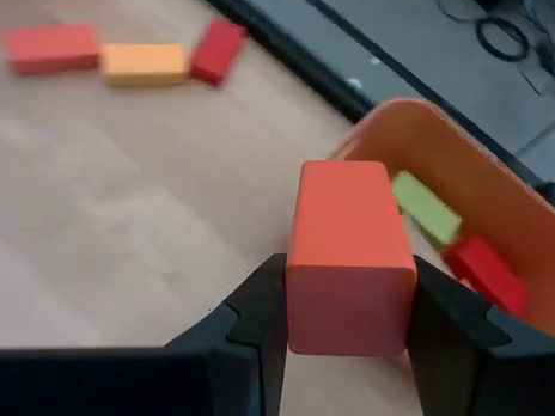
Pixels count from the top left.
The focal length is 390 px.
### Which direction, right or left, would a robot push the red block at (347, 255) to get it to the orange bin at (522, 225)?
Right.

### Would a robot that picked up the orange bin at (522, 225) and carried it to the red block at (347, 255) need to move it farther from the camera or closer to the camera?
Closer.

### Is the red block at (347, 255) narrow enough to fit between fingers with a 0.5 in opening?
No.

